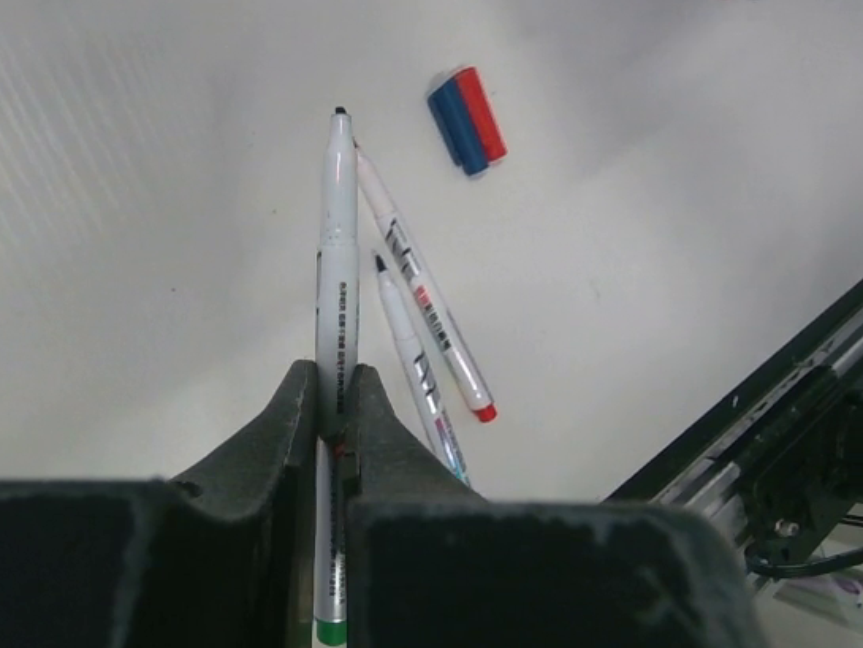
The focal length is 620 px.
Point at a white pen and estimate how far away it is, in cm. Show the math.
Pixel: (338, 325)
Edges: (329, 643), (342, 110)
Size in the image = √((342 − 329)² + (643 − 110)²) = 533 px
True size ≈ 11.8 cm
Depth = focal length × true size / size in the image = 620 × 11.8 / 533 = 13.7 cm
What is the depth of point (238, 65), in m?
0.229
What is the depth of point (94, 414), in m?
0.206
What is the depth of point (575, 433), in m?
0.301
